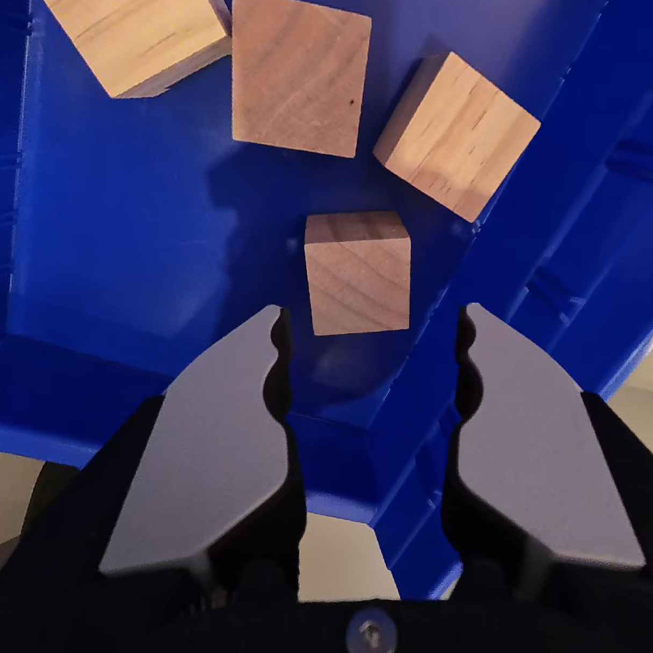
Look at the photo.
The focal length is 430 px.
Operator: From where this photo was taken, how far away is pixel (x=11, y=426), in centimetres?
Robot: 18.9
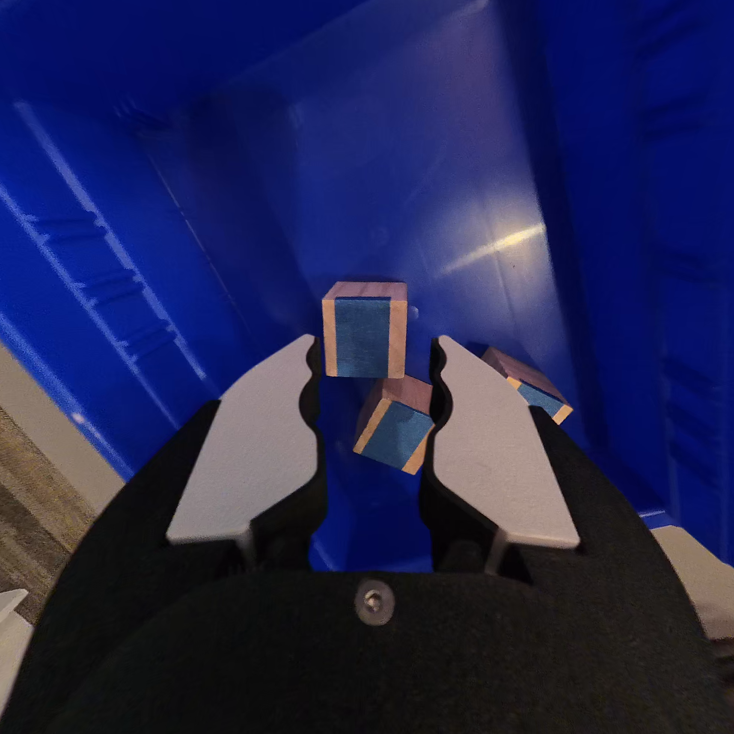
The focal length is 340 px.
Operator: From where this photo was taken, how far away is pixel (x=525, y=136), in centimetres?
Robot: 15.3
